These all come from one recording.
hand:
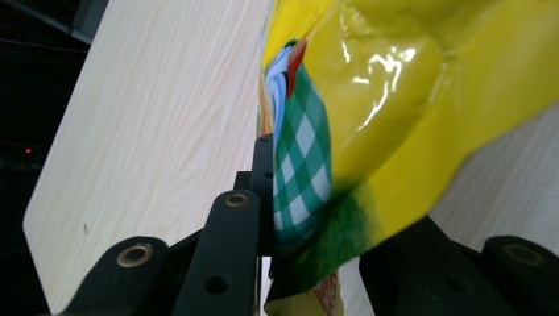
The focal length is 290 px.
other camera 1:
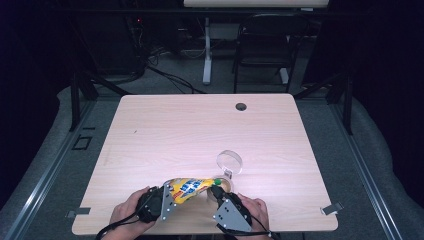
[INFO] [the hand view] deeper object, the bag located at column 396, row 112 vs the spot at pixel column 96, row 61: the spot at pixel column 96, row 61
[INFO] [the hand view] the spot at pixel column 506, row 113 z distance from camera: 0.04 m
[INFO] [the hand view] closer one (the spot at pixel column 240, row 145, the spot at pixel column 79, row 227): the spot at pixel column 240, row 145
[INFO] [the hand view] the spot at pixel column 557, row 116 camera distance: 0.12 m
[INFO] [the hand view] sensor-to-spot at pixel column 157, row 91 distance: 0.30 m
